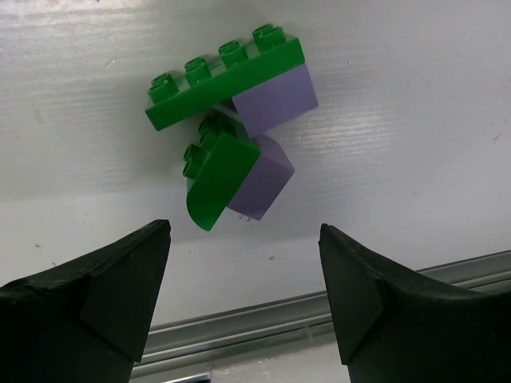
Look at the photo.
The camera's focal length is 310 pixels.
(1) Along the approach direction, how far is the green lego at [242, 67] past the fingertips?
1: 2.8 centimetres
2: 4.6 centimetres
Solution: 1: 2.8 centimetres
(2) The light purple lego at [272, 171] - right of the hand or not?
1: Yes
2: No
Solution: 1: Yes
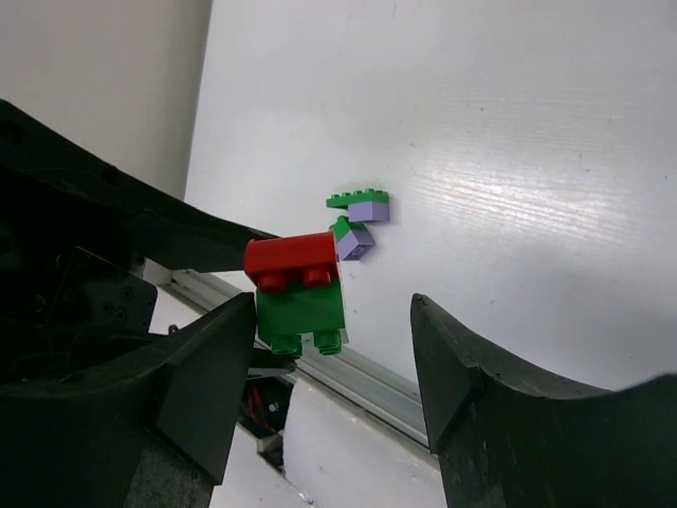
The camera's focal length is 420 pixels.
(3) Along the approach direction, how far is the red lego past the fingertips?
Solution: 0.9 centimetres
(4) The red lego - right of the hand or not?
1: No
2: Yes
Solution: 1: No
